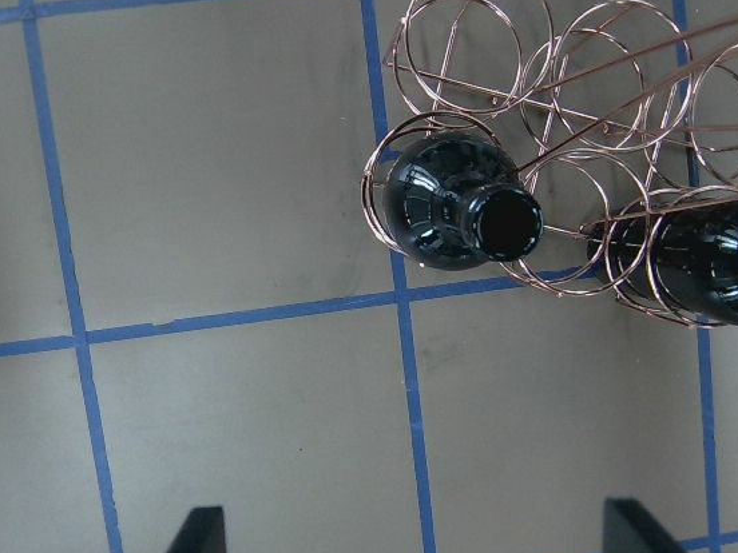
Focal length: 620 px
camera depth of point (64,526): 47.6 cm
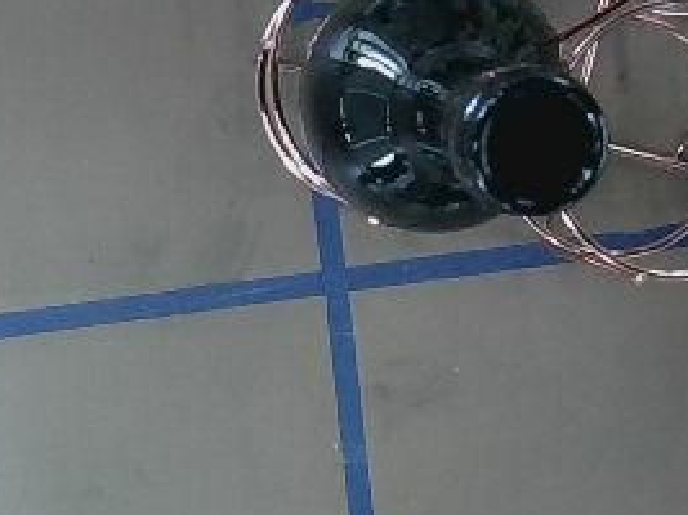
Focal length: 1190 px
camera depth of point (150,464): 47.6 cm
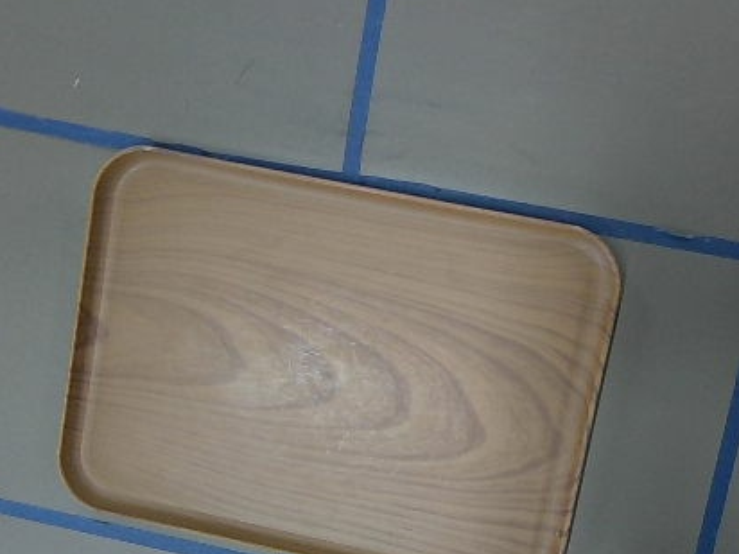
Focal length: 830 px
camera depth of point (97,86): 50.8 cm
